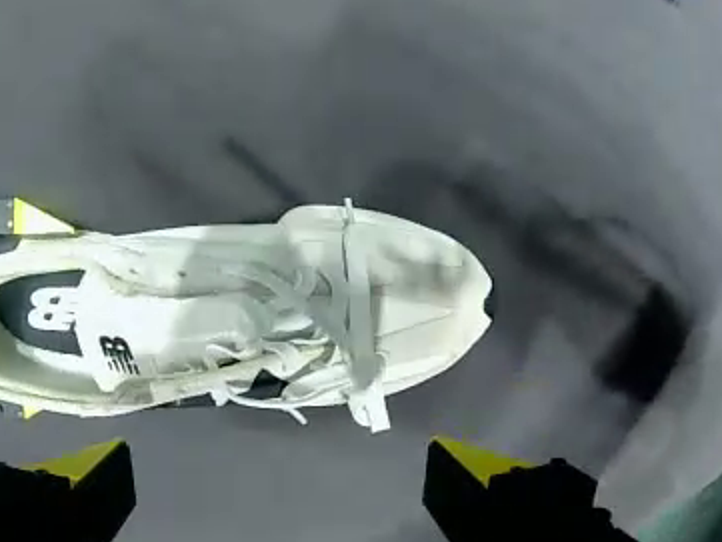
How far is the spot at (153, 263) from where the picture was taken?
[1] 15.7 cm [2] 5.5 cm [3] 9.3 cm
[1] 15.7 cm
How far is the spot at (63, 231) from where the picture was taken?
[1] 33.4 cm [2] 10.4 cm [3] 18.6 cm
[3] 18.6 cm
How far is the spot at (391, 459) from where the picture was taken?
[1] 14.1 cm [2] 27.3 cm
[2] 27.3 cm
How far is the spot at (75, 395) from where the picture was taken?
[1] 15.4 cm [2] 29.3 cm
[1] 15.4 cm
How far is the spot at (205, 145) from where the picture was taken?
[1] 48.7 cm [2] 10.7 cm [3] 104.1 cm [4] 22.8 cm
[4] 22.8 cm
